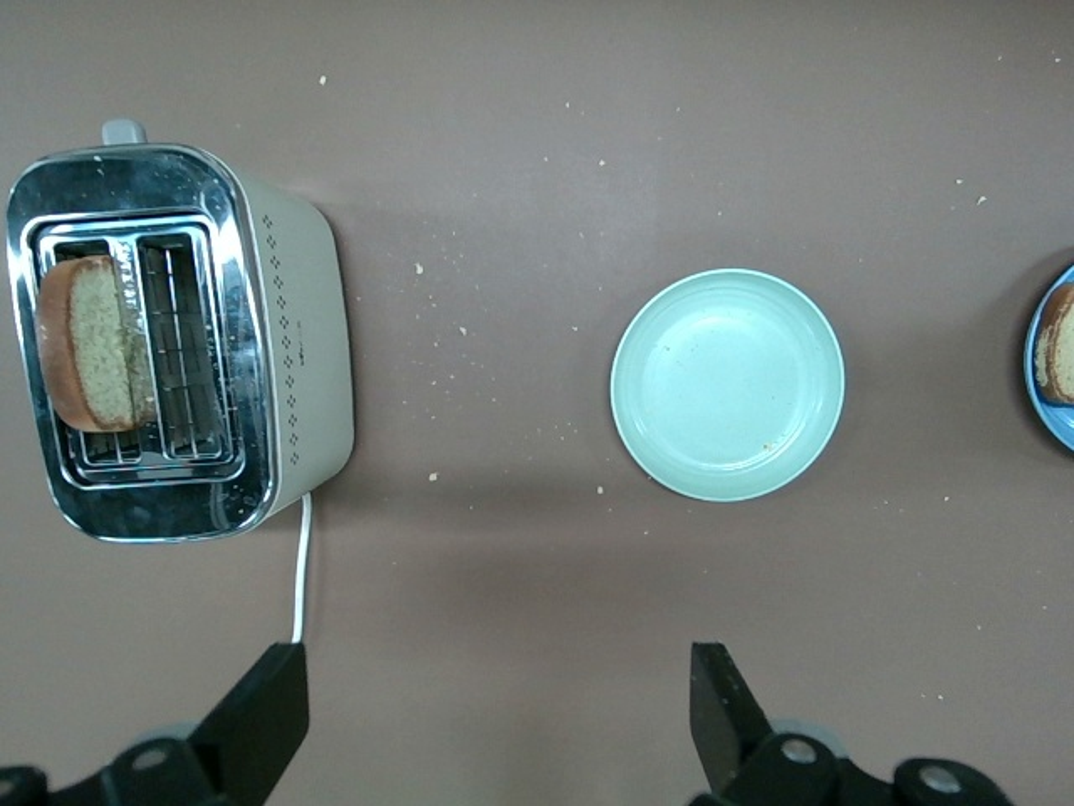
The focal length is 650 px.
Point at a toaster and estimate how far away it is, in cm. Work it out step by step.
Location: (229, 284)
Endpoints: (157, 144), (211, 536)
Size in pixels = √((211 - 157)² + (536 - 144)²) = 396 px
Real size ≈ 24.2 cm
Depth = focal length × real size / size in pixels = 650 × 24.2 / 396 = 39.7 cm
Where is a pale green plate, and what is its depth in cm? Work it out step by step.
Location: (729, 361)
Endpoints: (611, 385), (843, 385)
Size in pixels = 843 - 611 = 232 px
Real size ≈ 19.8 cm
Depth = focal length × real size / size in pixels = 650 × 19.8 / 232 = 55.5 cm
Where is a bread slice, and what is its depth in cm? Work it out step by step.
Location: (91, 343)
Endpoints: (78, 259), (105, 430)
Size in pixels = √((105 - 78)² + (430 - 259)²) = 173 px
Real size ≈ 9.8 cm
Depth = focal length × real size / size in pixels = 650 × 9.8 / 173 = 36.8 cm
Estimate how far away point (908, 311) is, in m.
0.562
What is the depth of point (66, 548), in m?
0.609
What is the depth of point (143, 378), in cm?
40.4
